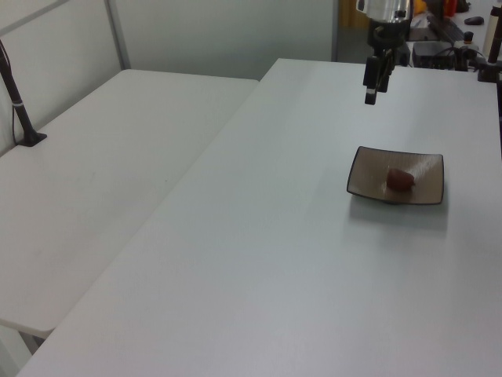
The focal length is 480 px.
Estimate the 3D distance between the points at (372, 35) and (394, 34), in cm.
4.3
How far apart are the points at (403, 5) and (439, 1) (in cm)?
10.8
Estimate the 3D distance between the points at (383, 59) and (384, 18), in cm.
8.4
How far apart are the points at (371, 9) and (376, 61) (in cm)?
10.2
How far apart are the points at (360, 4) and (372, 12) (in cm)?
7.3
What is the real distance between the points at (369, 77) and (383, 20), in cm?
11.6
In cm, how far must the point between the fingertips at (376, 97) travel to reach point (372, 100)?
5.5
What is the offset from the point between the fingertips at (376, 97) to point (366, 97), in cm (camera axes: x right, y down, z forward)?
-3.3, 0.9, -4.8
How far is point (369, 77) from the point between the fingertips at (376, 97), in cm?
7.4
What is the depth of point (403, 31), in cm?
96.9
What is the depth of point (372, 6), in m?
0.95
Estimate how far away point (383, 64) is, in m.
0.99
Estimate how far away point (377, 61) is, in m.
0.96
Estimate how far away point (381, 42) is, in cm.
96.6
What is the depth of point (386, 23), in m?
0.95
